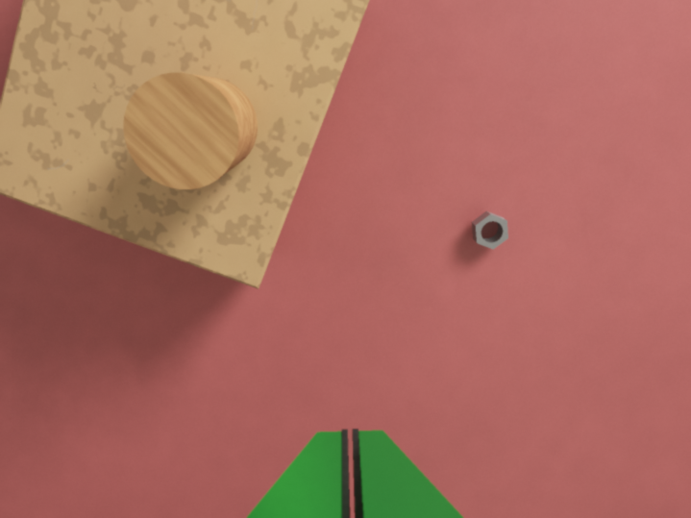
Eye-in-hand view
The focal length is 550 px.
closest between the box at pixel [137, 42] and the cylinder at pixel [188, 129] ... the cylinder
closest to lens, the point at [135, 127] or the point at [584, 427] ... the point at [135, 127]
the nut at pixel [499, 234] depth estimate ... 16.8 cm
